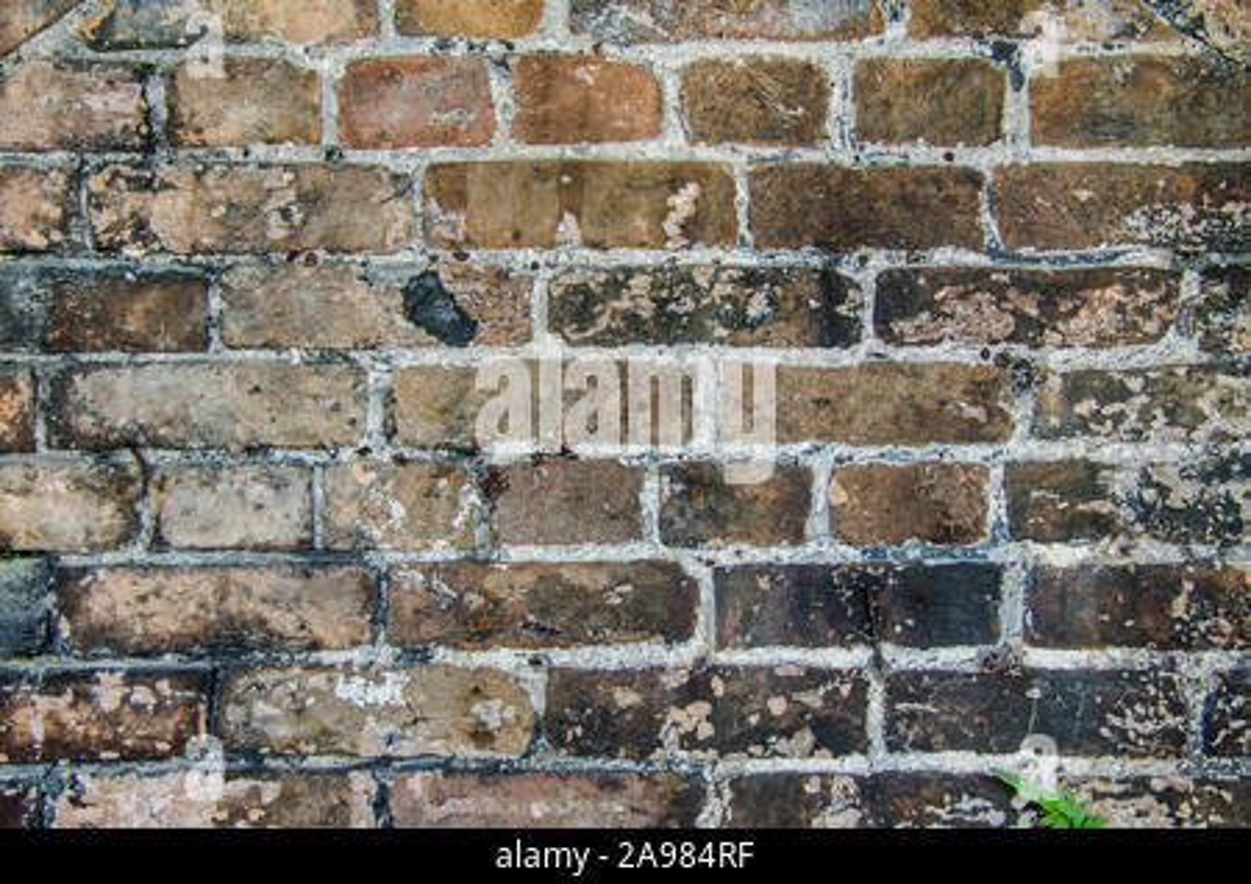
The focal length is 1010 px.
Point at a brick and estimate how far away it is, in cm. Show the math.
Pixel: (248, 209)
Edges: (90, 207), (410, 209)
Apparent size = √((410 − 90)² + (209 − 207)²) = 320 px
Physical size ≈ 21.5 cm
Depth = focal length × physical size ÷ apparent size = 1010 × 21.5 ÷ 320 = 67.9 cm
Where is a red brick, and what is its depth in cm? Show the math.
Pixel: (579, 204)
Edges: (426, 204), (732, 204)
Apparent size = 732 − 426 = 306 px
Physical size ≈ 20.6 cm
Depth = focal length × physical size ÷ apparent size = 1010 × 20.6 ÷ 306 = 68.0 cm
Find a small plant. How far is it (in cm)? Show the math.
Pixel: (1055, 804)
Edges: (996, 774), (1102, 827)
Apparent size = √((1102 − 996)² + (827 − 774)²) = 119 px
Physical size ≈ 8.1 cm
Depth = focal length × physical size ÷ apparent size = 1010 × 8.1 ÷ 119 = 68.7 cm
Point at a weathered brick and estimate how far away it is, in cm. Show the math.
Pixel: (209, 407)
Edges: (51, 407), (362, 404)
Apparent size = √((362 − 51)² + (407 − 404)²) = 311 px
Physical size ≈ 21.0 cm
Depth = focal length × physical size ÷ apparent size = 1010 × 21.0 ÷ 311 = 68.2 cm
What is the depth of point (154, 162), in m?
0.679
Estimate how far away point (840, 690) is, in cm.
69.9
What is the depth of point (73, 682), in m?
0.691
